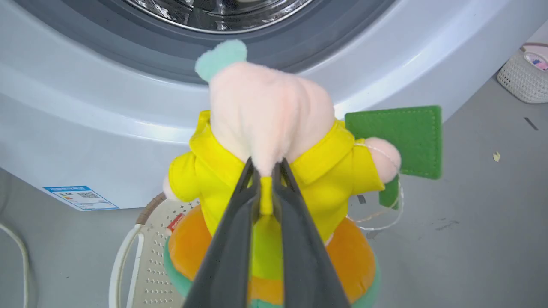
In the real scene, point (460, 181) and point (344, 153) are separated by 26.2 inches, point to point.
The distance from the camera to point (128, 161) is 11.0 inches.
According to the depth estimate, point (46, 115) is 7.8 inches from the camera.
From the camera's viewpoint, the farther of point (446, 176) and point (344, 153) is point (446, 176).
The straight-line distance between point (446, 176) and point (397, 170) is 24.1 inches.
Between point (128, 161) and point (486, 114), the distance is 42.7 inches.
